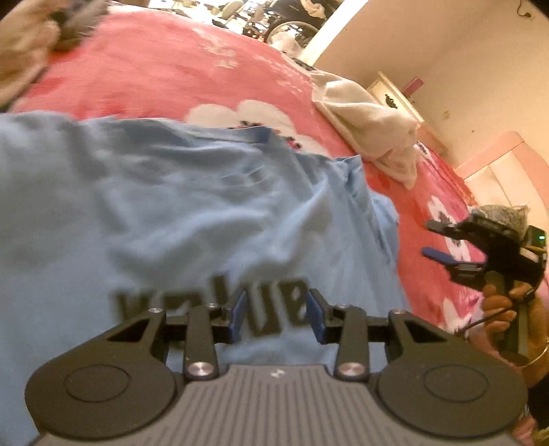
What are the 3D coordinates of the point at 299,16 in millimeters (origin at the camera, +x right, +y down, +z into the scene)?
(165, -1587, 1337)

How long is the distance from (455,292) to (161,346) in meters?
0.574

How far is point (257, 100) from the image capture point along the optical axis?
0.373m

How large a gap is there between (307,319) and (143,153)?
0.703ft

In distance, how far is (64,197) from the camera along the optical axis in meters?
0.128

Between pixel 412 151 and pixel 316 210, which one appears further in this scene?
pixel 412 151

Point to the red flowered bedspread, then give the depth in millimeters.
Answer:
(164, 72), 293 millimeters

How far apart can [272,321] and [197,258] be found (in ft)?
0.263

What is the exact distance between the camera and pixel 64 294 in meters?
0.114

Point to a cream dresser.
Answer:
[398,92]

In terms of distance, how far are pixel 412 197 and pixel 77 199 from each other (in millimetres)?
617

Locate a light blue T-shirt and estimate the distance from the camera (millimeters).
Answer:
(192, 212), 213 millimeters

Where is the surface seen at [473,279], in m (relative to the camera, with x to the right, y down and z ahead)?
(0.278, 0.064, 0.276)

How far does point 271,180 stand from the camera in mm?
284

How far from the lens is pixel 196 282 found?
7.30 inches

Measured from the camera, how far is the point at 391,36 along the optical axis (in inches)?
44.45

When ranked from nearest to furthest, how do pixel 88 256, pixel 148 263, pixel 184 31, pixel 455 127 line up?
1. pixel 88 256
2. pixel 148 263
3. pixel 184 31
4. pixel 455 127

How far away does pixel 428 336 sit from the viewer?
0.072 m

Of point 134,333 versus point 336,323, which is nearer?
point 134,333

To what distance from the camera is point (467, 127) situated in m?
1.120
